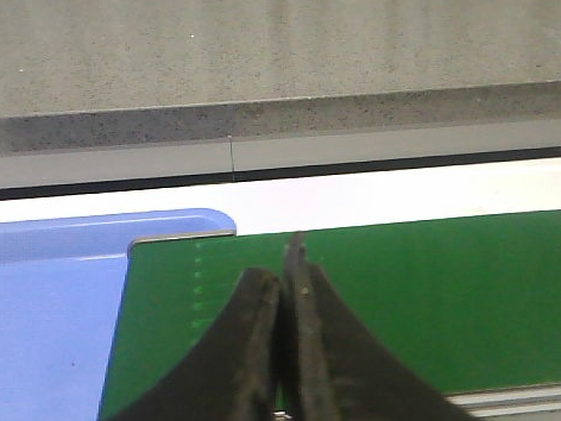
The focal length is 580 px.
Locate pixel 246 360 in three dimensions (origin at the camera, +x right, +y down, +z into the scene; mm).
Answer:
(-5, 21, 82)

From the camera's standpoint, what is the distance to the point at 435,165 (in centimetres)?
63.4

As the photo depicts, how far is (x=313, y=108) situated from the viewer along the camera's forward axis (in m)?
0.576

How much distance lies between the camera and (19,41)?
0.716 m

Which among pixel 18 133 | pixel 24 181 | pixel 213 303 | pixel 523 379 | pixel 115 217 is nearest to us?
pixel 523 379

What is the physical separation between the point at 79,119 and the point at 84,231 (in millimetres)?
116

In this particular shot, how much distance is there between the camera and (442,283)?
1.286ft

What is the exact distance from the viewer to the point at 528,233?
1.401 feet

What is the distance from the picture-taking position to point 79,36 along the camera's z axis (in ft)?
2.383

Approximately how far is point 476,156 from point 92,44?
47.0 centimetres

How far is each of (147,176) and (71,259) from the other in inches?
5.08

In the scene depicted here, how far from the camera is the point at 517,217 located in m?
0.444

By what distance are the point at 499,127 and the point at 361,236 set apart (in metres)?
0.269

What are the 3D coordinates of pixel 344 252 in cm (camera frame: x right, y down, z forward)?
(4.6, 3.0, 42.2)

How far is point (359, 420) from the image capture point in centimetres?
6.8

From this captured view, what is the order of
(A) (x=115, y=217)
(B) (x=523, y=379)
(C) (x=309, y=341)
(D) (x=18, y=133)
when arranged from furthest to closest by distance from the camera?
(D) (x=18, y=133) > (A) (x=115, y=217) > (B) (x=523, y=379) > (C) (x=309, y=341)

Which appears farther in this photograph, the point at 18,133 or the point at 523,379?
the point at 18,133

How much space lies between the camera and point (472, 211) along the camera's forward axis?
0.564 meters

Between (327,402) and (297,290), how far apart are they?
32mm

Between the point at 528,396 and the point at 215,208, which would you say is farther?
the point at 215,208

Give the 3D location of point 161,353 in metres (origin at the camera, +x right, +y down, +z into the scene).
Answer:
(-0.071, 0.085, 0.355)

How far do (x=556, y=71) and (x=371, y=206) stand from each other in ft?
0.766

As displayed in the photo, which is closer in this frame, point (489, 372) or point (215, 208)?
point (489, 372)
